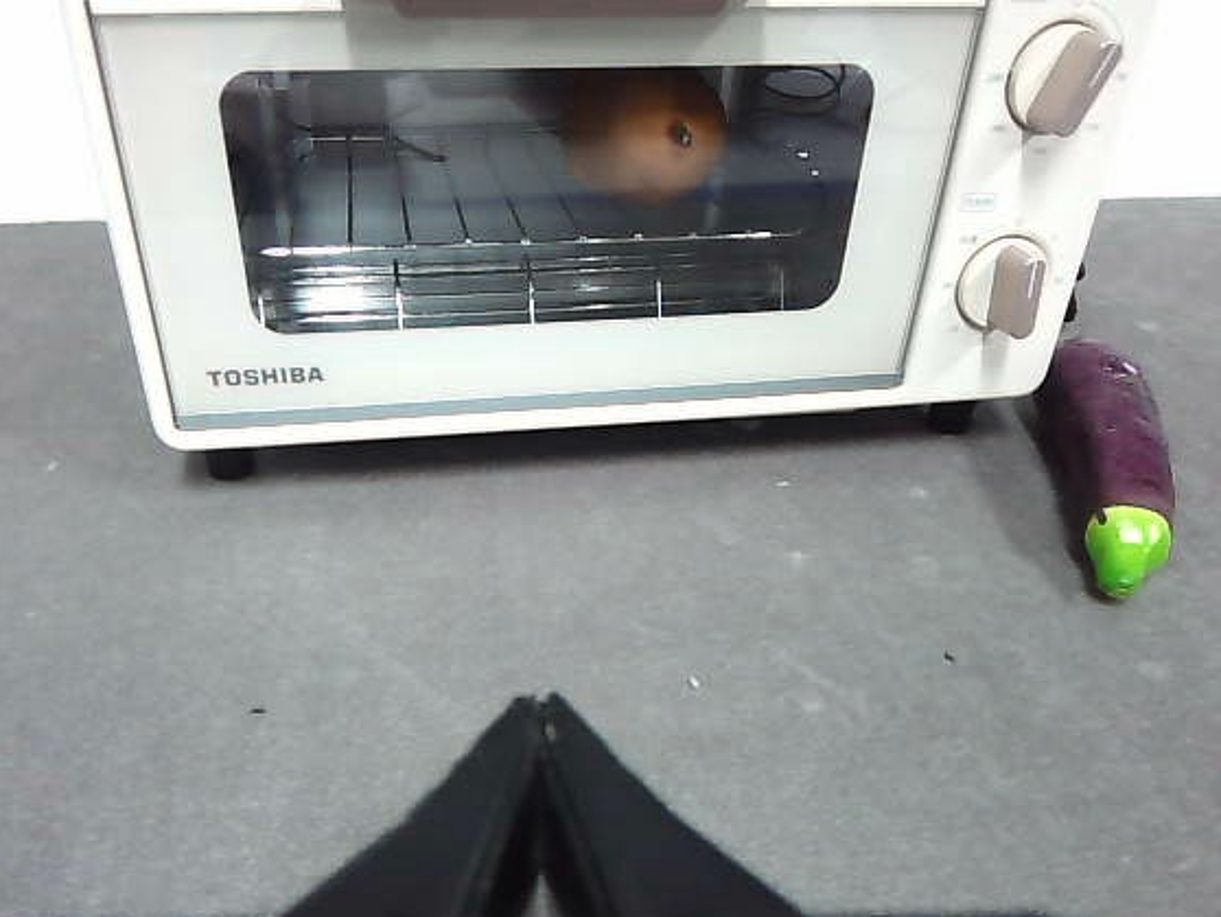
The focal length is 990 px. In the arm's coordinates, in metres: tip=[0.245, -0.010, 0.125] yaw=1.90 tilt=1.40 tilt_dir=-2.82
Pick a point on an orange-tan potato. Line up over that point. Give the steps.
Orange-tan potato: at (644, 132)
Spot straight below the gripper: below the image
Offset right in the image ≈ 0.037 m
Offset up in the image ≈ 0.272 m
Image right, in the arm's axes = (cos(yaw), sin(yaw)) = (cos(1.90), sin(1.90)) = (-0.323, 0.946)
Image up, in the arm's axes = (-sin(yaw), cos(yaw)) = (-0.946, -0.323)
Move = offset right * image right + offset up * image up = 0.037 * (-0.323, 0.946) + 0.272 * (-0.946, -0.323) = (-0.269, -0.053) m
New position = tip + move = (0.245, -0.010) + (-0.269, -0.053) = (-0.024, -0.063) m
Distance to move = sqrt((-0.269)^2 + (-0.053)^2) = 0.274 m
Lined up to begin with (within 0.02 m)? 0.274 >= 0.02, so no
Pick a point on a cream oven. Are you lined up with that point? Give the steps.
Cream oven: at (563, 381)
Spot straight below the gripper: below the image
Offset right in the image ≈ 0.012 m
Offset up in the image ≈ 0.272 m
Image right, in the arm's axes = (cos(yaw), sin(yaw)) = (cos(1.90), sin(1.90)) = (-0.323, 0.946)
Image up, in the arm's axes = (-sin(yaw), cos(yaw)) = (-0.946, -0.323)
Move = offset right * image right + offset up * image up = 0.012 * (-0.323, 0.946) + 0.272 * (-0.946, -0.323) = (-0.261, -0.077) m
New position = tip + move = (0.245, -0.010) + (-0.261, -0.077) = (-0.016, -0.087) m
Distance to move = sqrt((-0.261)^2 + (-0.077)^2) = 0.272 m
Lined up (within 0.02 m)? 0.272 >= 0.02, so no
